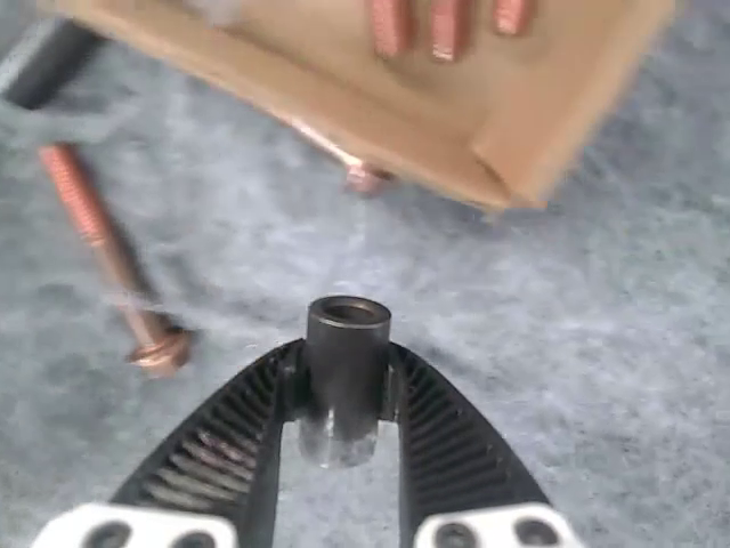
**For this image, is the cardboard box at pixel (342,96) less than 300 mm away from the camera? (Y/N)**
Y

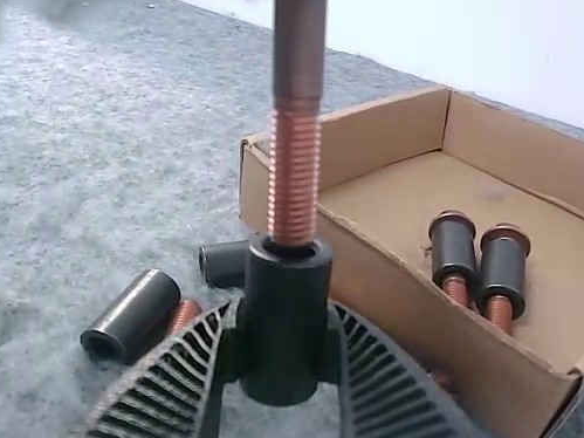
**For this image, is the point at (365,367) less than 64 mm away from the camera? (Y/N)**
N

